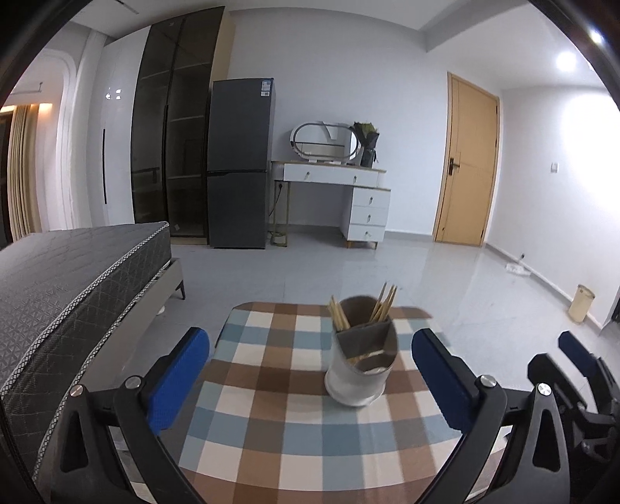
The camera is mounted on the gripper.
Prompt: I'd like the distance from the camera to the checked table at (271, 426).
Response: 0.3 m

Prompt: Which is nearer to the camera, would you say: the divided holder at (362, 358) or point (411, 239)?
Response: The divided holder at (362, 358)

Prompt: Guess how far point (159, 92) is from the lens.
Response: 1.3 m

Prompt: From the camera's point of view, which is nearer: point (430, 372) or point (260, 169)?
Response: Point (430, 372)

Prompt: Estimate depth: point (356, 102).
Response: 1.9 m

Prompt: Find the depth of point (163, 116).
Response: 1.5 m

Prompt: Depth of point (391, 149) from the viewer?
Response: 2.1 m

